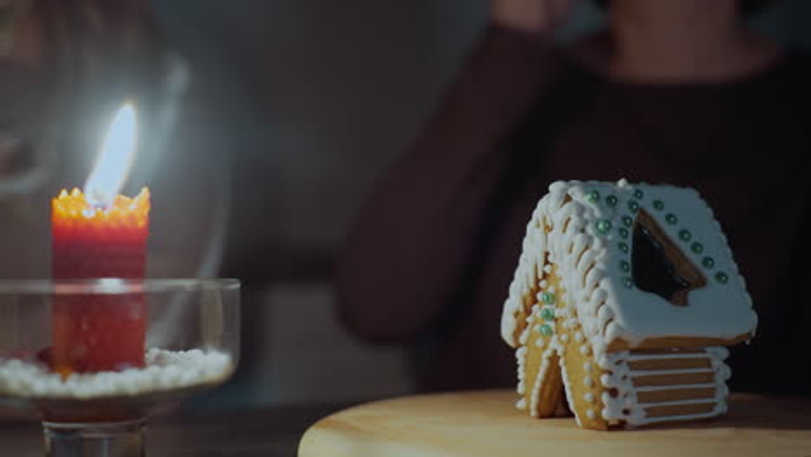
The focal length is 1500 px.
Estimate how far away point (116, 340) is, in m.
0.56
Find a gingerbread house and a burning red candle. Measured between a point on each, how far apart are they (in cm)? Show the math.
Gingerbread house: at (624, 307), depth ≈ 66.5 cm
Burning red candle: at (103, 255), depth ≈ 57.8 cm
Offset across the image ≈ 21.5 cm
Depth offset = 66.5 - 57.8 = 8.7 cm
Straight-line distance = √(offset across the image² + depth offset²) = √(21.5² + 8.7²) = 23.2 cm
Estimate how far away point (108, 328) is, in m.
0.56
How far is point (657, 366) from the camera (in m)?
0.70
